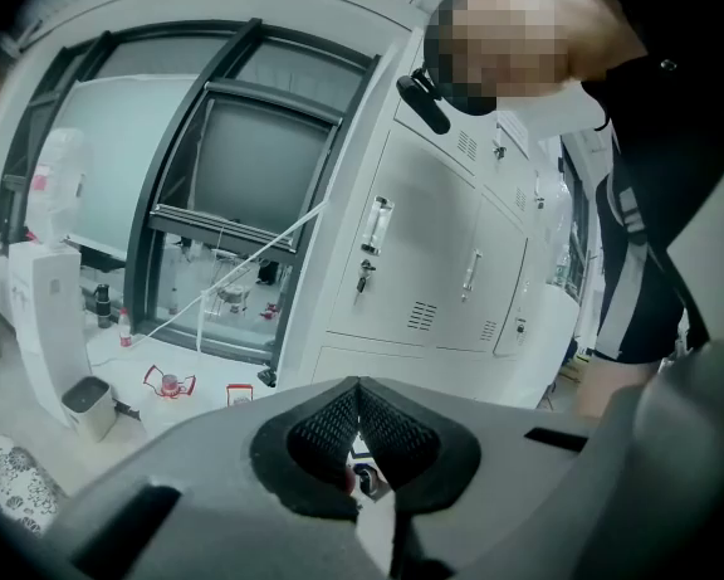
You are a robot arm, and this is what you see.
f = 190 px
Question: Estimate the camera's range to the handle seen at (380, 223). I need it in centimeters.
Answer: 35.0 cm.

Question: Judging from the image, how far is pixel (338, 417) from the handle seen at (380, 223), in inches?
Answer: 13.0 in.

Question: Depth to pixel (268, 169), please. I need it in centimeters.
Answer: 94.0 cm.

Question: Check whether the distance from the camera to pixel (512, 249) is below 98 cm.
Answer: Yep.

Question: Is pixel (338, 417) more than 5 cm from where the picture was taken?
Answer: Yep.

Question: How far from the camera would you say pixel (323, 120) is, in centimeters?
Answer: 87.7 cm.

